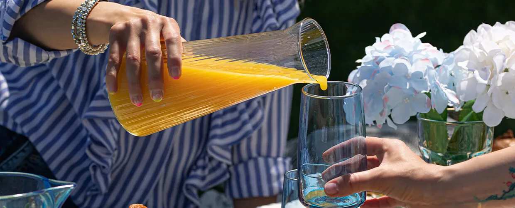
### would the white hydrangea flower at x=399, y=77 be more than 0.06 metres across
Yes.

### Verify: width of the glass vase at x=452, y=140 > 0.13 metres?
No.

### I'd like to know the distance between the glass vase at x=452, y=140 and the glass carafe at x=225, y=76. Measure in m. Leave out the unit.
0.327

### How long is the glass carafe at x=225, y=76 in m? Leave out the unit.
0.244

